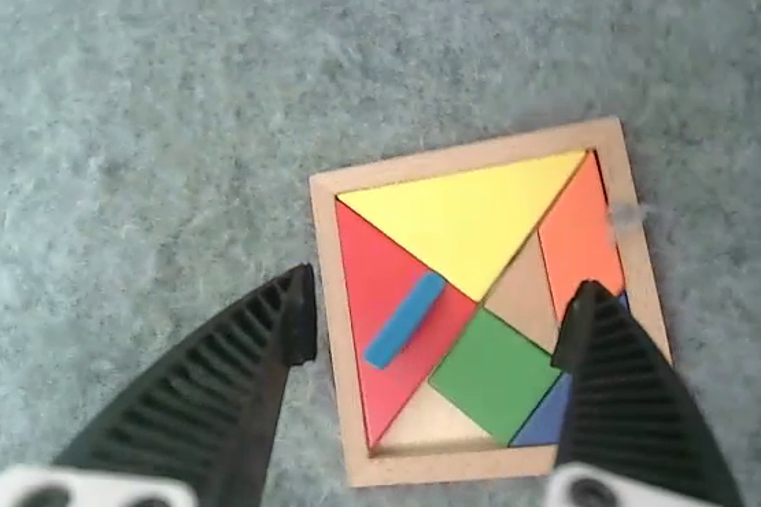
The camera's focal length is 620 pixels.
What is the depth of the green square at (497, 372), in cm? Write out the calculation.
Real span ≈ 3.6 cm
Edge pixels: (466, 415), (523, 338)
Span in pixels = √((523 − 466)² + (415 − 338)²) = 96 px
Distance = focal length × real span / span in pixels = 620 × 3.6 / 96 = 23.2 cm
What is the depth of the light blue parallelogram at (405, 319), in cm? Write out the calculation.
Real span ≈ 4.4 cm
Edge pixels: (371, 364), (439, 276)
Span in pixels = √((439 − 371)² + (364 − 276)²) = 111 px
Distance = focal length × real span / span in pixels = 620 × 4.4 / 111 = 24.6 cm
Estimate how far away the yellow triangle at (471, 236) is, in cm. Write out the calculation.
Real span ≈ 4.9 cm
Edge pixels: (460, 172), (483, 296)
Span in pixels = √((483 − 460)² + (296 − 172)²) = 126 px
Distance = focal length × real span / span in pixels = 620 × 4.9 / 126 = 24.1 cm
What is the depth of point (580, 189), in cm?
23.1
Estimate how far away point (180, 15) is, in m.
0.29
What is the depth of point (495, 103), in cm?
24.8
